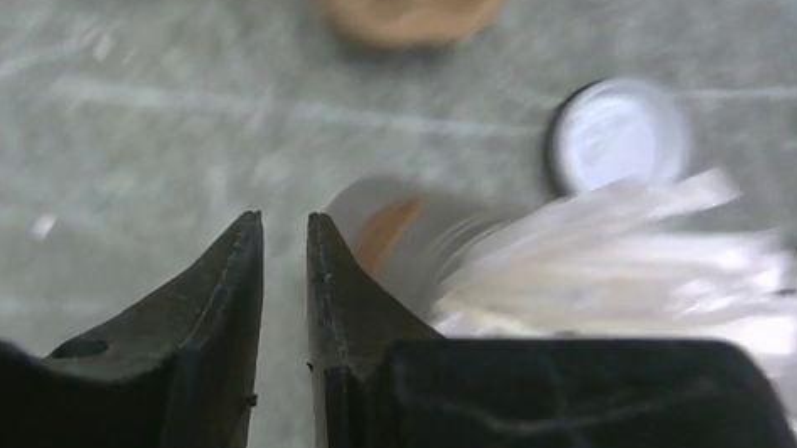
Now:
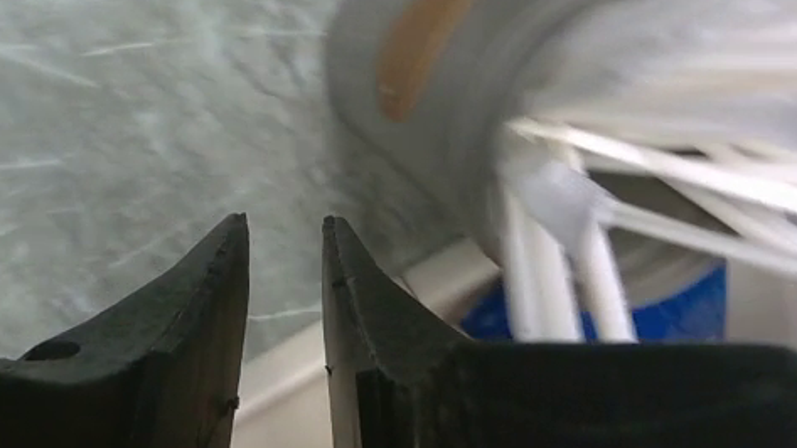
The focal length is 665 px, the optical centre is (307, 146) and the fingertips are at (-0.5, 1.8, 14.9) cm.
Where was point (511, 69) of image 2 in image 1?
[437, 266]
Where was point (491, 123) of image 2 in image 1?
[421, 302]
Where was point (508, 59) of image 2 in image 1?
[436, 259]
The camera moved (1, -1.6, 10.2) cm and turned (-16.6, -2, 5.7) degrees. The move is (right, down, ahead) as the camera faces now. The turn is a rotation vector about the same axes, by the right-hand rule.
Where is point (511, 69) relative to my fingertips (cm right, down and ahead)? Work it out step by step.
Match in image 1: (437, 266)
Lens distortion: small
Without the rotation = (437, 266) rotated by (16.6, 2, -5.7) degrees = (462, 58)
Shift in x = 462 - 511 = -49 px
Pixels from centre = 462 - 307 = 155 px
Depth = (focal length * move right - pixels from centre * move ahead) / shift = (665 * 1 - 155 * 10.2) / (-49) = (665 - 1581) / (-49) = -916 / (-49) = 18.7 cm
Right of the camera = (x - centre x) * depth / focal length = (511 - 307) * 18.7 / 665 = 5.7 cm
Down from the camera = (y - centre y) * depth / focal length = (69 - 146) * 18.7 / 665 = -2.2 cm
Offset = (right, down, depth) - fingertips = (5.7, -2.2, 18.7) - (-0.5, 1.8, 14.9) = (6.2, -4.0, 3.8) cm
Between the fingers? no
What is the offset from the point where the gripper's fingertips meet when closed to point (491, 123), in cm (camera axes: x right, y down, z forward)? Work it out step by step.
Match in image 1: (421, 302)
Lens distortion: small
Without the rotation = (421, 302) rotated by (16.6, 2, -5.7) degrees = (448, 94)
Shift in x = 448 - 491 = -43 px
Pixels from centre = 448 - 307 = 141 px
Depth = (focal length * move right - pixels from centre * move ahead) / shift = (665 * 1 - 141 * 10.2) / (-43) = (665 - 1438.2) / (-43) = -773.2 / (-43) = 18.0 cm
Right of the camera = (x - centre x) * depth / focal length = (491 - 307) * 18.0 / 665 = 5.0 cm
Down from the camera = (y - centre y) * depth / focal length = (123 - 146) * 18.0 / 665 = -0.6 cm
Offset = (right, down, depth) - fingertips = (5.0, -0.6, 18.0) - (-0.5, 1.8, 14.9) = (5.5, -2.4, 3.1) cm
Between the fingers? no
